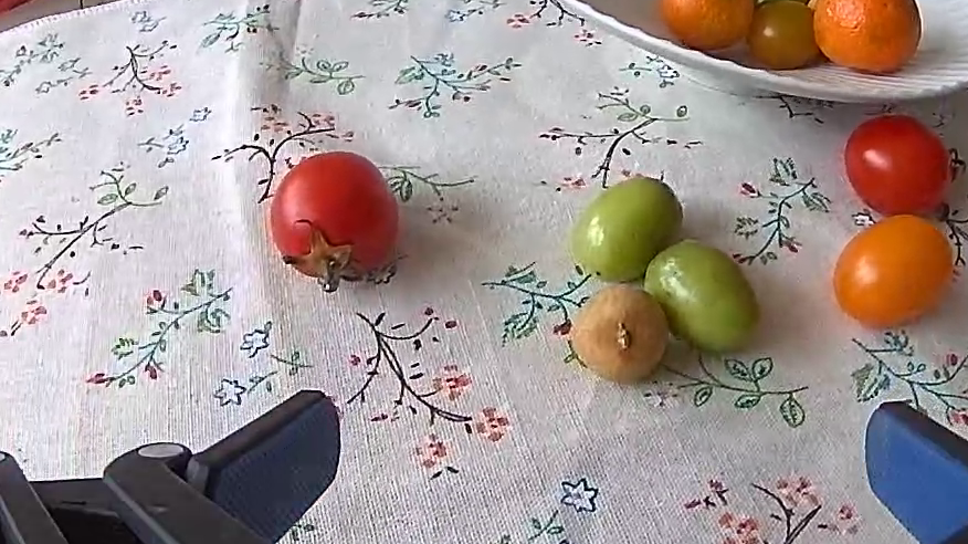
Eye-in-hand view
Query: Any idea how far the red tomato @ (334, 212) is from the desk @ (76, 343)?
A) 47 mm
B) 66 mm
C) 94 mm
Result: C
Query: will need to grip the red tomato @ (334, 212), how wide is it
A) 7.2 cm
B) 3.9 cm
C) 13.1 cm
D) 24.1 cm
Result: B
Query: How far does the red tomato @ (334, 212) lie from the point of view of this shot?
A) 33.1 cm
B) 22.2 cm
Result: B
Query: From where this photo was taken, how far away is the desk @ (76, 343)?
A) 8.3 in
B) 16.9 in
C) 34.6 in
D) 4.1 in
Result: A
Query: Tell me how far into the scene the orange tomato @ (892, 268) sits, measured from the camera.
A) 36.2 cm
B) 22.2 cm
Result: B
